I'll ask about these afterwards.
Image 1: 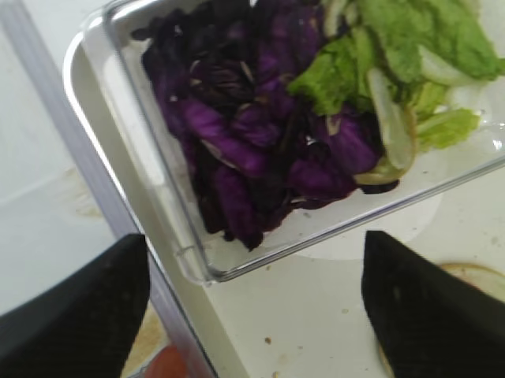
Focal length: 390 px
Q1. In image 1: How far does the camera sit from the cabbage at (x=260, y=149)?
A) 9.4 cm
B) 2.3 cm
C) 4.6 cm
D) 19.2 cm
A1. D

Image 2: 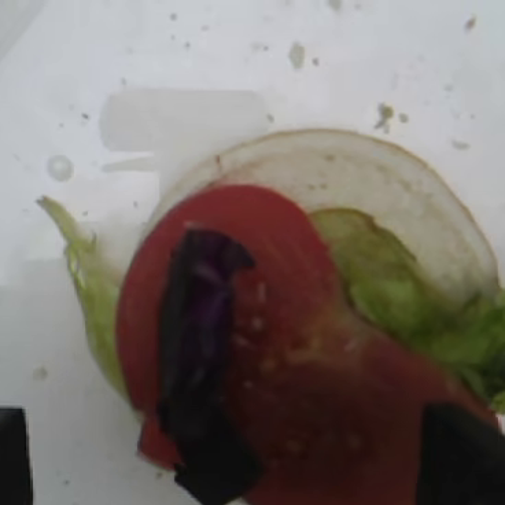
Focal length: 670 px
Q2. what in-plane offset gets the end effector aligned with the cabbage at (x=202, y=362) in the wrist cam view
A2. left: 0.5 cm, up: 1.1 cm

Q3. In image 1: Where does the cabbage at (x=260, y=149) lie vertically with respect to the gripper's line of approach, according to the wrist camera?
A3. up: 1.0 cm

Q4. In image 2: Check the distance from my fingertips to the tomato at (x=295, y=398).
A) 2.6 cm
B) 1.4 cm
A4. A

